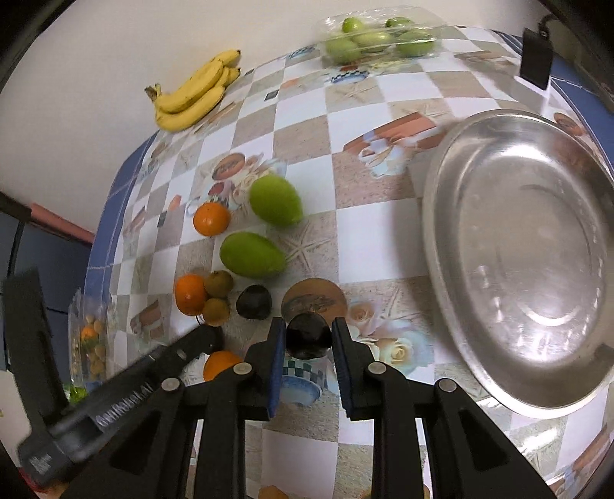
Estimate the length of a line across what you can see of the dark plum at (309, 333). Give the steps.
True size ~ 2.7 cm
Edge pixels: (309, 311), (309, 359)
Size in pixels = 359 - 311 = 48 px
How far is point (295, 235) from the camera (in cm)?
20.1
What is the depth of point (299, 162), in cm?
21.9
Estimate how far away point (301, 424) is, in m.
0.15
